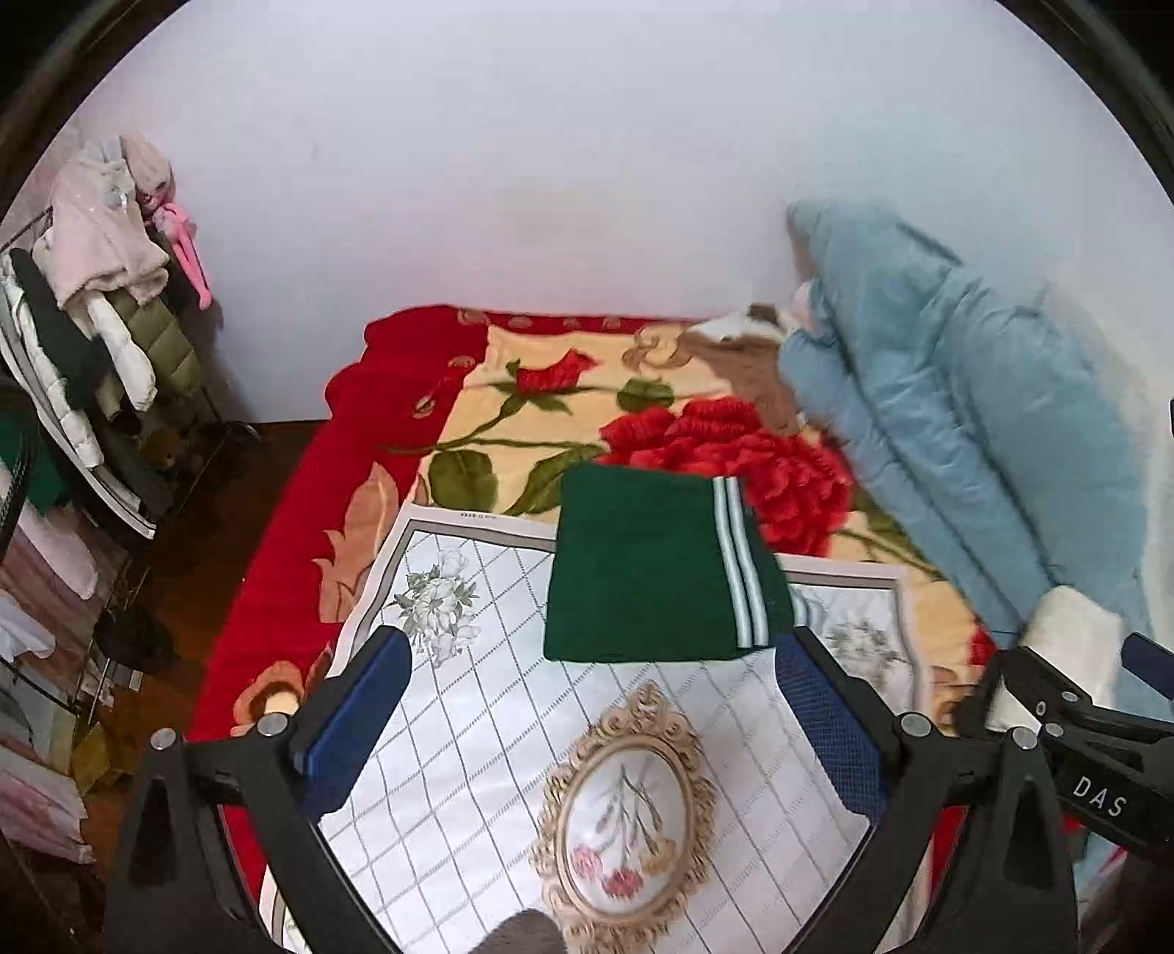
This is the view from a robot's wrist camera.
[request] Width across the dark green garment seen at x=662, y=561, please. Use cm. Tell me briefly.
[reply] The real width of the dark green garment seen at x=662, y=561 is roughly 30.3 centimetres.
